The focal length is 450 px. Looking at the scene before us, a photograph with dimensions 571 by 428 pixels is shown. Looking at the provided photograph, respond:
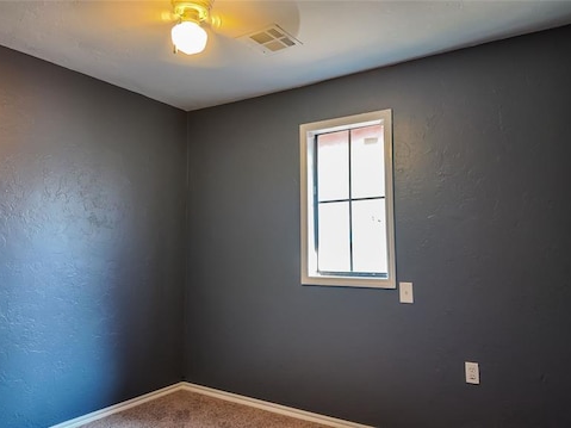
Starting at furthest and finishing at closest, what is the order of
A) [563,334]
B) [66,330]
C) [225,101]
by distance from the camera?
[225,101]
[66,330]
[563,334]

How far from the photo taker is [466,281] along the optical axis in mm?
2660

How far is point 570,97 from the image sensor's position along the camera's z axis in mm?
2467

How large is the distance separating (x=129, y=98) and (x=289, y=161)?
1336 mm

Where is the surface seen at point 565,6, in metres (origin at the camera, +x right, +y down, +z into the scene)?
(1.42, -1.05, 2.30)

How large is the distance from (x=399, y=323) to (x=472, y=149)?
116cm

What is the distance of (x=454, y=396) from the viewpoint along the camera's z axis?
2647mm

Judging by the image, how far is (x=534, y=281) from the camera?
249cm

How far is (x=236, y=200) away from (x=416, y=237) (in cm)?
148

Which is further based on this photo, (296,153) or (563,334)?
(296,153)

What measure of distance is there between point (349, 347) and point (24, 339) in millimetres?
2049

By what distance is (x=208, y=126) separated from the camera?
12.6 feet

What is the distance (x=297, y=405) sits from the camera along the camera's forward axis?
3.18 m

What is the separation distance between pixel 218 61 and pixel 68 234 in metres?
1.52

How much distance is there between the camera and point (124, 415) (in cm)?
311

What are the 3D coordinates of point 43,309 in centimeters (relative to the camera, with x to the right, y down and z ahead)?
(-153, 60, 278)

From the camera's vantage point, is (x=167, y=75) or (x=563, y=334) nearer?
(x=563, y=334)

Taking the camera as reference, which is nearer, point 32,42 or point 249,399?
point 32,42

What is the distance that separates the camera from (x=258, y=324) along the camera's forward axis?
3.42m

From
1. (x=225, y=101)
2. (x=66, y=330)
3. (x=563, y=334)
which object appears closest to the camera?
(x=563, y=334)

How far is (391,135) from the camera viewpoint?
2.95m

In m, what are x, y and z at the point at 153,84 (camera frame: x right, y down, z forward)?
(-0.98, -0.97, 3.29)

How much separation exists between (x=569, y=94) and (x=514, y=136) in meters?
0.33
